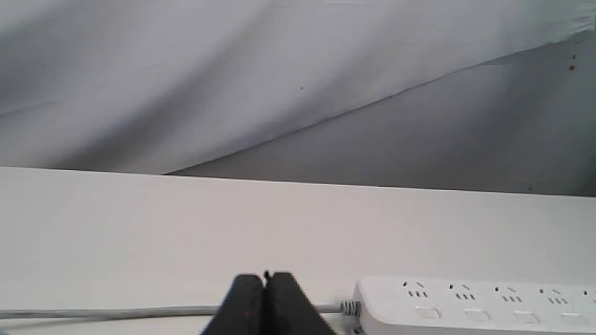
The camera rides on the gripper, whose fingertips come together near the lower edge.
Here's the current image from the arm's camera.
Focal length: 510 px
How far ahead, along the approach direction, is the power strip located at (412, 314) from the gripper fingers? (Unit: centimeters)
25.5 centimeters from the fingertips.

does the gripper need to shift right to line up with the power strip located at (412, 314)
yes

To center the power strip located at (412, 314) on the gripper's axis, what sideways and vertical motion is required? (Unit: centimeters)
The gripper should go 12.2 centimeters to the right and 16.5 centimeters down.

